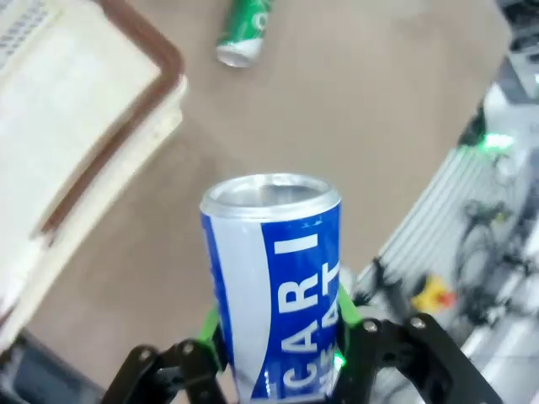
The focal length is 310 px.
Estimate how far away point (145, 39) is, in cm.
16.0
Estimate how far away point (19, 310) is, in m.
0.321
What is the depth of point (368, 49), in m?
0.420
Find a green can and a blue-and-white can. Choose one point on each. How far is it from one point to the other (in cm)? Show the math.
Green can: pixel (240, 44), depth ≈ 31.9 cm
Blue-and-white can: pixel (272, 225), depth ≈ 9.0 cm
Difference across the image ≈ 19.7 cm
Depth difference = 31.9 - 9.0 = 22.9 cm
Straight-line distance = sqrt(difference across the image^2 + depth difference^2) = sqrt(19.7^2 + 22.9^2) = 30.2 cm
